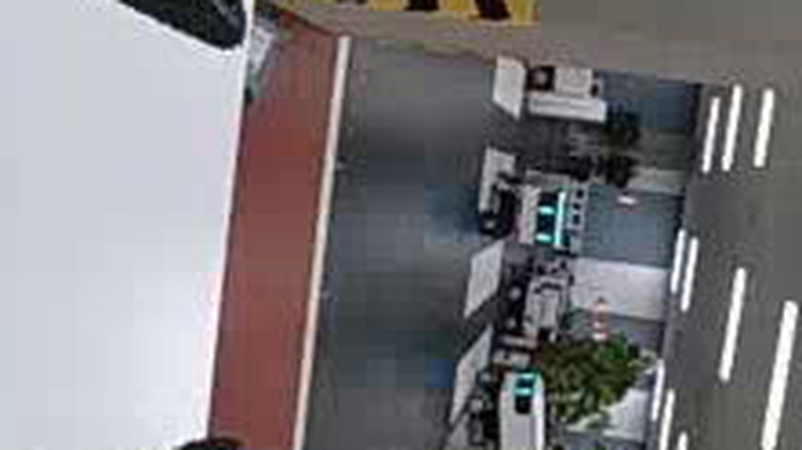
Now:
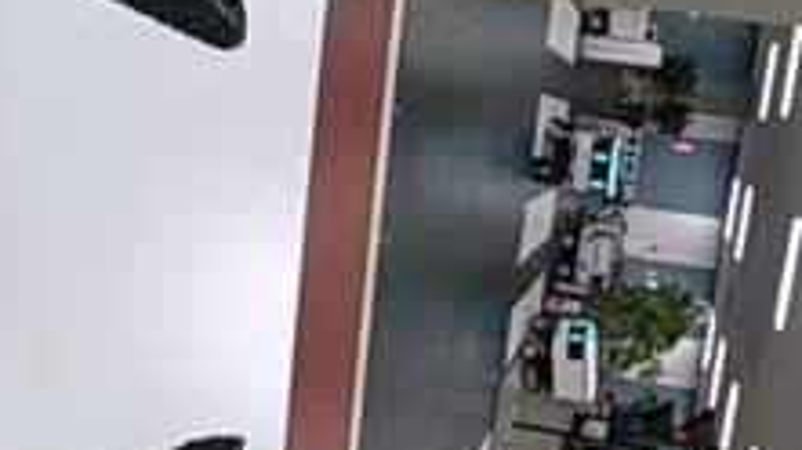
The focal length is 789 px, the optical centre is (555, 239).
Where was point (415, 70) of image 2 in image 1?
[357, 127]
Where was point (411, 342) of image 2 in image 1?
[353, 400]
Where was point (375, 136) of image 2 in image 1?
[317, 191]
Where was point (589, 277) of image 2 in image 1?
[536, 330]
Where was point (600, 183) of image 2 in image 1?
[546, 236]
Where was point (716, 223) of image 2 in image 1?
[663, 274]
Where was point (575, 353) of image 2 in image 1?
[522, 407]
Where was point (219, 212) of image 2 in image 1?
[129, 287]
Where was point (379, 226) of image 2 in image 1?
[320, 282]
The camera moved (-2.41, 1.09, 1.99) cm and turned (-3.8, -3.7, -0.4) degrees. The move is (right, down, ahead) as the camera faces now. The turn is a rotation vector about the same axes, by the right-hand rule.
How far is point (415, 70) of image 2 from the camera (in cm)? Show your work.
In image 1: (357, 127)
Lens distortion: small
With the camera's turn undone = (357, 127) rotated by (3.8, 3.7, 0.4) degrees = (409, 74)
Shift in x = 409 - 415 = -6 px, too small to triangulate
Depth ≈ 336.8 cm
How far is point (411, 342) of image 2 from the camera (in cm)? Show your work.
In image 1: (353, 400)
Lens distortion: small
With the camera's turn undone = (353, 400) rotated by (3.8, 3.7, 0.4) degrees = (408, 343)
Shift in x = 408 - 411 = -3 px, too small to triangulate
Depth ≈ 400.3 cm
